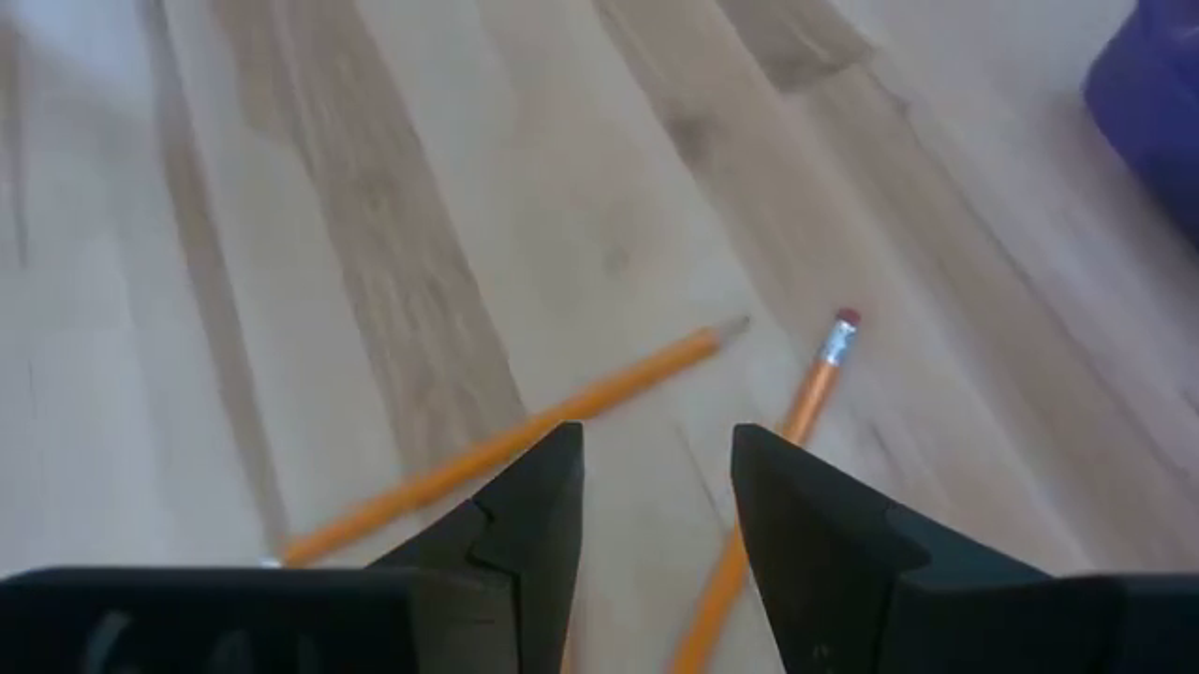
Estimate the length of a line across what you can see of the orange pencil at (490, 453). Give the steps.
True size ≈ 17.1 cm
Opposite edges: (284, 561), (748, 320)
Apparent size = √((748 − 284)² + (561 − 320)²) = 523 px
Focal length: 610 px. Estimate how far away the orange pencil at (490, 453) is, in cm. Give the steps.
Distance from the camera = focal length × true size / apparent size = 610 × 17.1 / 523 = 19.9 cm
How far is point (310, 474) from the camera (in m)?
0.21
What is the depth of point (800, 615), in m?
0.08
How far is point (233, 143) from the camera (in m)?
0.25
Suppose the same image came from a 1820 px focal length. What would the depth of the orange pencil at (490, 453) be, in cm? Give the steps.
Distance from the camera = focal length × true size / apparent size = 1820 × 17.1 / 523 = 59.5 cm
